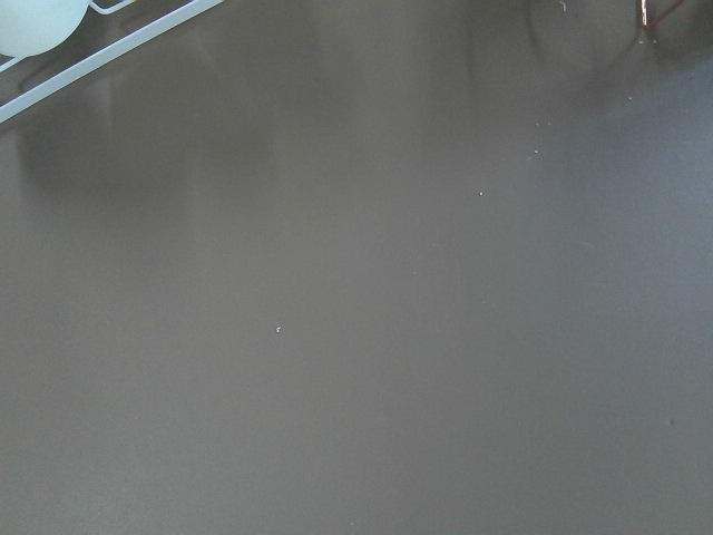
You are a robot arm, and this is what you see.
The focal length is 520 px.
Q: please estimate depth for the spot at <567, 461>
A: 0.360 meters
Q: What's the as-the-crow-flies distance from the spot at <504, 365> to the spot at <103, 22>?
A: 0.367 meters
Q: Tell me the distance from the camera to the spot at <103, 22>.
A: 0.359 meters
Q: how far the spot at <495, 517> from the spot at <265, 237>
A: 0.251 meters
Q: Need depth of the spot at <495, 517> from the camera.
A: 0.360 meters
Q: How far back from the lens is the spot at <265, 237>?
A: 0.361 meters
